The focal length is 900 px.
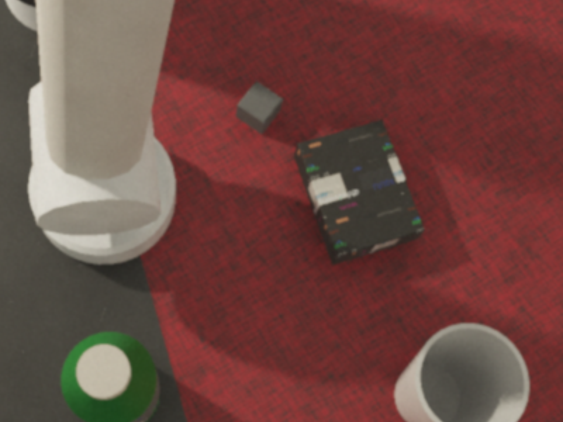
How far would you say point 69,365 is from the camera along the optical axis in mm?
541

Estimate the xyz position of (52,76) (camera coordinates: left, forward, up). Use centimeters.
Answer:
(11.1, 43.5, 6.5)

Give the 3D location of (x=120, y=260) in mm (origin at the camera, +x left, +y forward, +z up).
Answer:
(117, 654, -36)

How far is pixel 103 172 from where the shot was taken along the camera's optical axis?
1.748 ft

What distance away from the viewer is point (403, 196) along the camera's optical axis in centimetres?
66.9

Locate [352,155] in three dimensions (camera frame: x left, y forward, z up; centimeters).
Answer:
(-5.3, 67.5, 4.1)

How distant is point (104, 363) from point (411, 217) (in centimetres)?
26.2

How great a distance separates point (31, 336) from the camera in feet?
2.10

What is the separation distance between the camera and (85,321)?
0.65 m

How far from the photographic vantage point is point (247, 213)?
2.241 ft

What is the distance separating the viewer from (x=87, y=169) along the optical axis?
1.725 feet

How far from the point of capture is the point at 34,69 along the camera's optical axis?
0.70m

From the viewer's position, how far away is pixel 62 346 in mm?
639
